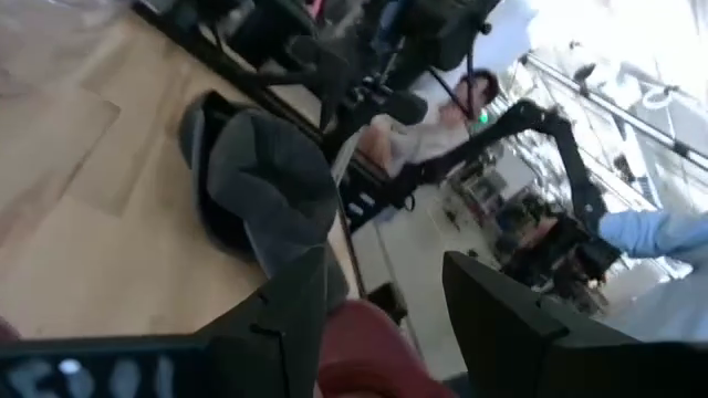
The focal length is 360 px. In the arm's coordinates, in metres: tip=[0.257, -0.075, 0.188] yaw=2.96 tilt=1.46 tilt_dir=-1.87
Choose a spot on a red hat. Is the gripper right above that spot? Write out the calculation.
Red hat: at (365, 352)
Where the gripper would land: below the image
Gap right in the image ≈ 0.161 m
Gap up in the image ≈ 0.147 m
Image right, in the arm's axes = (cos(yaw), sin(yaw)) = (cos(2.96), sin(2.96)) = (-0.984, 0.181)
Image up, in the arm's axes = (-sin(yaw), cos(yaw)) = (-0.181, -0.984)
Move = gap right × image right + gap up × image up = 0.161 × (-0.984, 0.181) + 0.147 × (-0.181, -0.984) = (-0.185, -0.116) m
Goal = tip + move = (0.257, -0.075) + (-0.185, -0.116) = (0.072, -0.191) m
Distance to move = √((-0.185)² + (-0.116)²) = 0.218 m
Lined up (within 0.02 m)? 0.218 ≥ 0.02, so no
